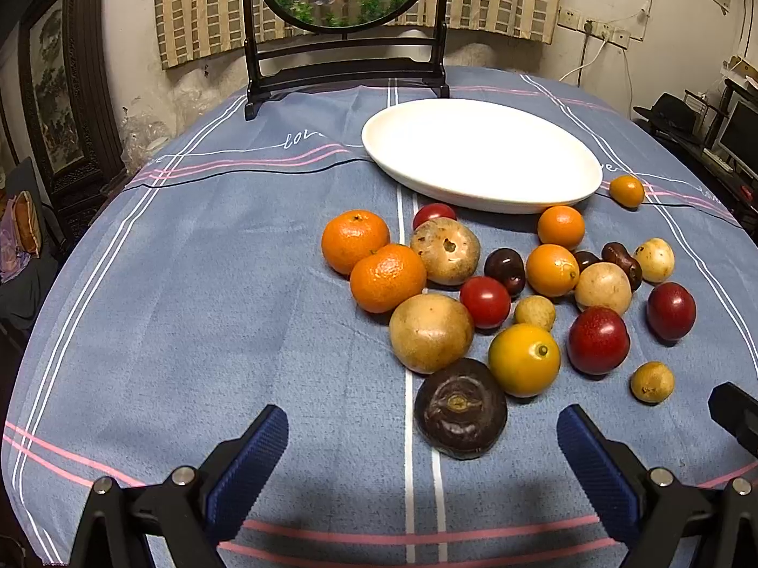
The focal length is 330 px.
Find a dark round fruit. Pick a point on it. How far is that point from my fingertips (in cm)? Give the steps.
Where the fingertips would meet: at (420, 398), depth ≈ 13.1 cm
Dark round fruit: at (461, 409), depth ≈ 14.7 cm
Ahead = object depth − fingertip depth = 14.7 − 13.1 = 1.6 cm
Right of the fingertips ≈ 1.9 cm
Down from the fingertips ≈ 1.0 cm
Total distance = √(ahead² + right² + down²) = √(1.6² + 1.9² + 1.0²) = 2.7 cm
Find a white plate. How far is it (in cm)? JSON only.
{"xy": [482, 156], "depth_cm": 33.3}
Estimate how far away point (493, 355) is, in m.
0.162
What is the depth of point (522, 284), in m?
0.206
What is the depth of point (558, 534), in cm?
11.8
